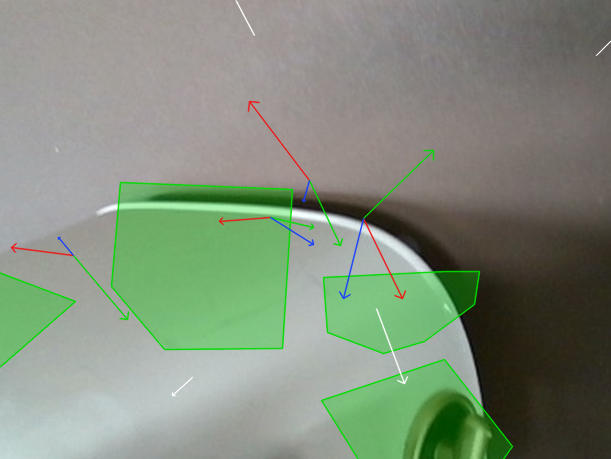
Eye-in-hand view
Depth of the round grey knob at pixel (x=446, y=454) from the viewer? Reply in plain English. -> Looks like 19.9 centimetres.
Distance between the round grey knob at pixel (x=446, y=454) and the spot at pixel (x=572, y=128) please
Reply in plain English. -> Just about 10.4 centimetres.
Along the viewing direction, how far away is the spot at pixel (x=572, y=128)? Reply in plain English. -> 18.6 centimetres, roughly.
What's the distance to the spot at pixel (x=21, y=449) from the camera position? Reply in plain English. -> 14.5 centimetres.
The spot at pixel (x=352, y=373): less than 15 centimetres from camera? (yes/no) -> No.
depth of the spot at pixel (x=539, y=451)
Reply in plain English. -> 23.1 centimetres, roughly.
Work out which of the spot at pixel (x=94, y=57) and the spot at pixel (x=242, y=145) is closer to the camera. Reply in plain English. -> The spot at pixel (x=242, y=145) is closer to the camera.
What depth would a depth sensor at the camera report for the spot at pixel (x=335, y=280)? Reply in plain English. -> About 20.4 centimetres from the camera.
